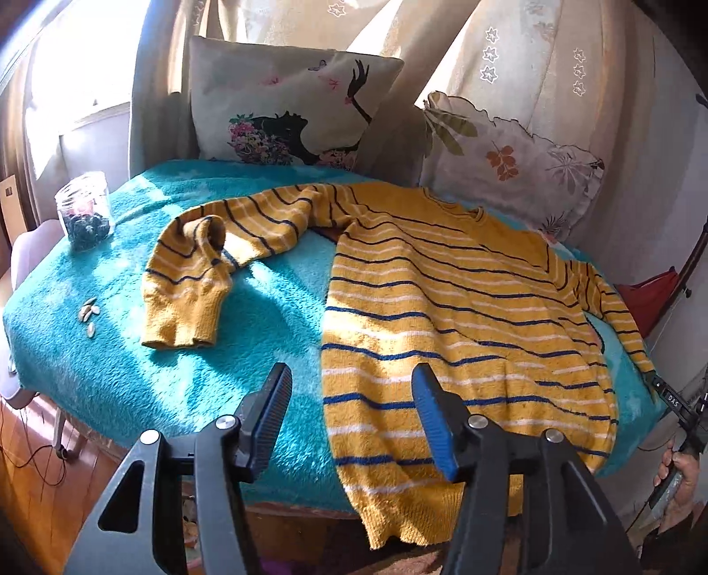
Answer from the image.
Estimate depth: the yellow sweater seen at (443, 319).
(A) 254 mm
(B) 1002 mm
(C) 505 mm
(A) 254 mm
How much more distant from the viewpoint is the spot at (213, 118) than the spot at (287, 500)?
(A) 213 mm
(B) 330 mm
(A) 213 mm
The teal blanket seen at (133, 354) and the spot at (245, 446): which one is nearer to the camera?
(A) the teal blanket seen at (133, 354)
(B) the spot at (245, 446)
(B) the spot at (245, 446)
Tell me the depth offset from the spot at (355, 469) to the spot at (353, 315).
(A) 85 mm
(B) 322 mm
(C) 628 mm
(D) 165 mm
(A) 85 mm
